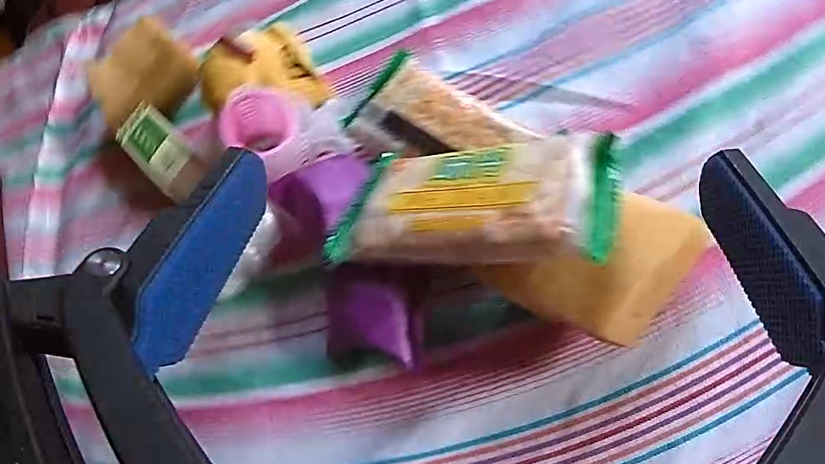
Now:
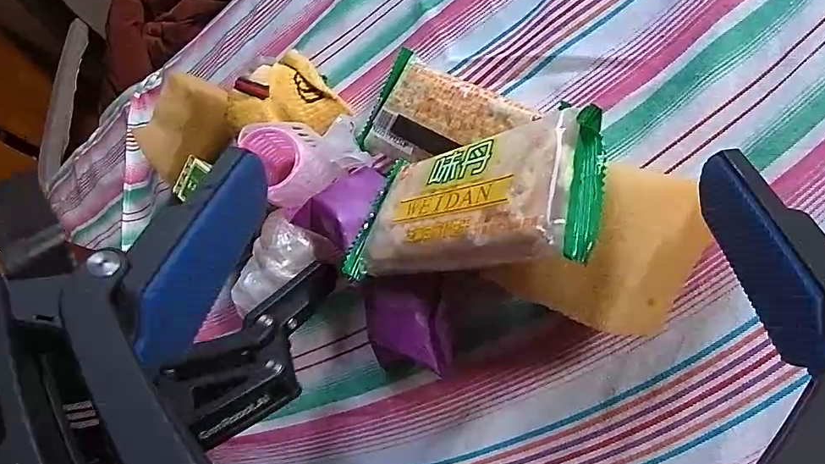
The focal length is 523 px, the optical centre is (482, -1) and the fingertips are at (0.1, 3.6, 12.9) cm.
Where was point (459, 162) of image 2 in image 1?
[468, 163]
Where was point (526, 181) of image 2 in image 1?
[549, 188]
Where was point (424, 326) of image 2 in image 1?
[401, 319]
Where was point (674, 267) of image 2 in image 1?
[664, 284]
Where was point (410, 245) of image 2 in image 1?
[412, 234]
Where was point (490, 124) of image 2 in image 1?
[489, 135]
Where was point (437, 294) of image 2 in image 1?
[423, 287]
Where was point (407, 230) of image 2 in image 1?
[408, 220]
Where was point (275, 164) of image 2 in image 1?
[256, 131]
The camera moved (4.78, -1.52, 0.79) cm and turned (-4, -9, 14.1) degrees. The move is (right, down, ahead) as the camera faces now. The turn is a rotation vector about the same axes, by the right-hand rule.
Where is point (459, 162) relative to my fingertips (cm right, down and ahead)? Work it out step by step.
Same point in image 1: (468, 163)
Lens distortion: small
Corrected for the turn = (468, 163) rotated by (4, 9, -14.1) degrees = (585, 114)
Parallax in x = 585 - 459 = 126 px
Pixels from centre = 585 - 482 = 103 px
Depth = (focal length × move right - pixels from centre × move ahead) / parallax = (523 × 4.78 - 103 × 0.79) / 126 = (2499.94 - 81.37) / 126 = 2418.57 / 126 = 19.2 cm
Right of the camera ≈ -0.9 cm
Down from the camera ≈ 6.2 cm
Offset = (right, down, depth) - fingertips = (-0.9, 6.2, 19.2) - (0.1, 3.6, 12.9) = (-1.0, 2.6, 6.3) cm
Between the fingers? no
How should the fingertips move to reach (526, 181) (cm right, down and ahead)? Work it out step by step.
Same point in image 1: (549, 188)
Lens distortion: small
Corrected for the turn = (549, 188) rotated by (4, 9, -14.1) degrees = (673, 122)
Parallax in x = 673 - 526 = 147 px
Pixels from centre = 673 - 482 = 191 px
Depth = (focal length × move right - pixels from centre × move ahead) / parallax = (523 × 4.78 - 191 × 0.79) / 147 = (2499.94 - 150.89) / 147 = 2349.05 / 147 = 16.0 cm
Right of the camera ≈ 1.4 cm
Down from the camera ≈ 5.8 cm
Offset = (right, down, depth) - fingertips = (1.4, 5.8, 16.0) - (0.1, 3.6, 12.9) = (1.3, 2.2, 3.1) cm
Between the fingers? no
